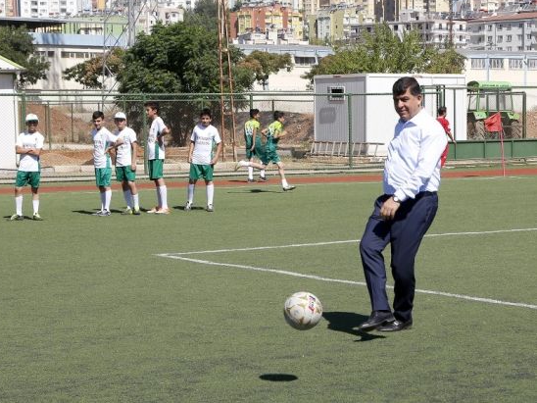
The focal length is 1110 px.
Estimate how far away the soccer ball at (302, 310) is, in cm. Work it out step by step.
Edges: (282, 310), (323, 310)
Physical size ≈ 29.0 cm
Size in the image = 323 - 282 = 41 px
Depth = focal length * physical size / size in the image = 1110 * 29.0 / 41 = 785.1 cm
